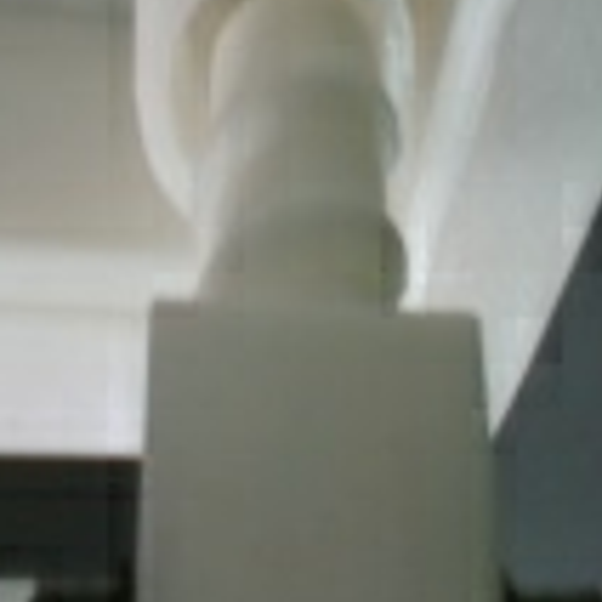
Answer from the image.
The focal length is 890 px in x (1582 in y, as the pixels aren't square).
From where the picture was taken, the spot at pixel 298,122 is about 8.4cm away.
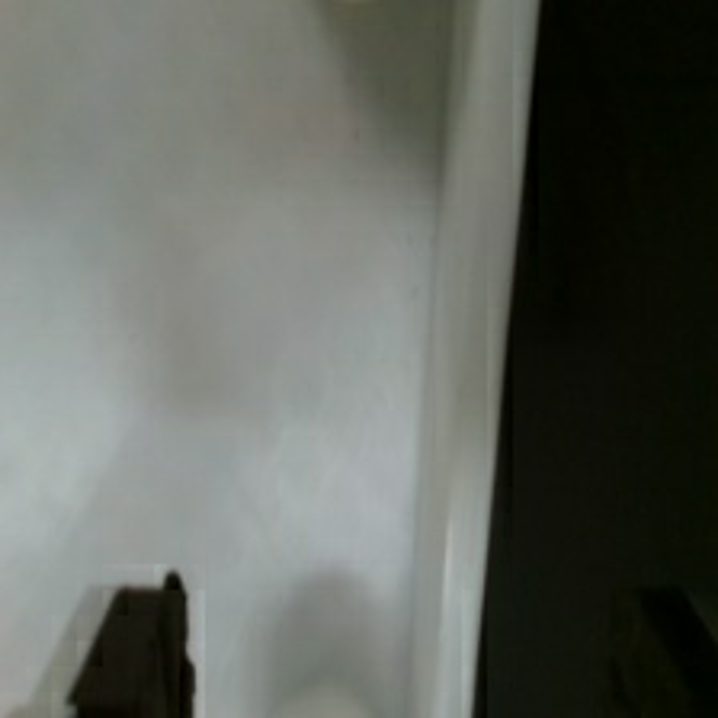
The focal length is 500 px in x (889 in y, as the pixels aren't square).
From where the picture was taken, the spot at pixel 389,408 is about 10.6cm away.
